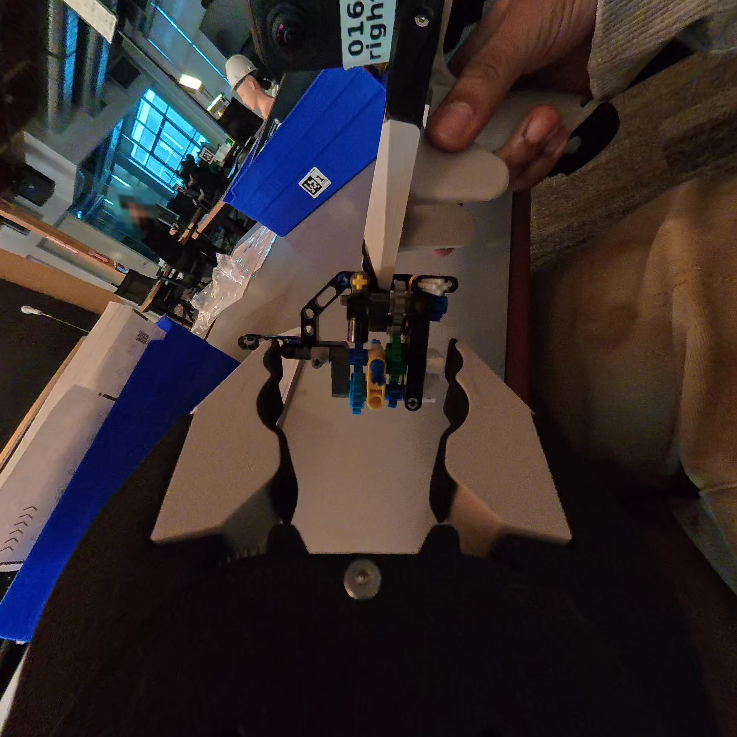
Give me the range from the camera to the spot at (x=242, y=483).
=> 2.7in
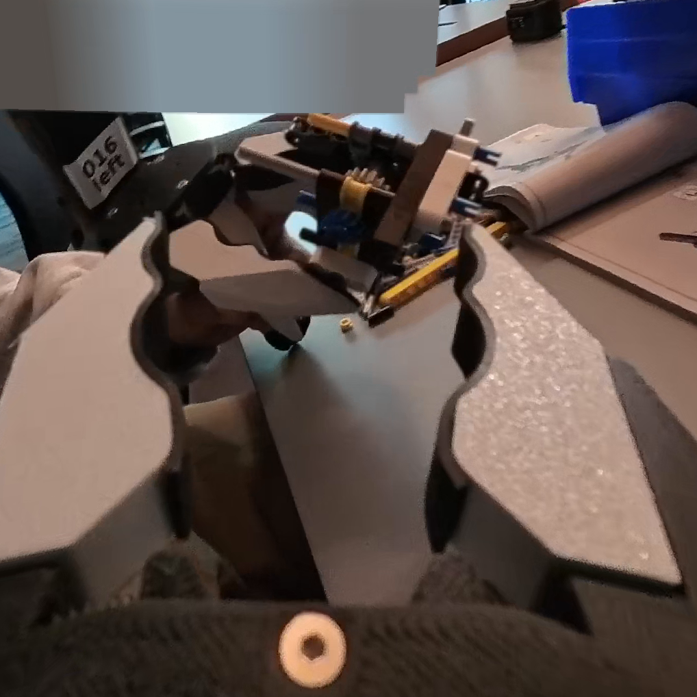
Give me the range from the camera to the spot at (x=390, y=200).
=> 6.3in
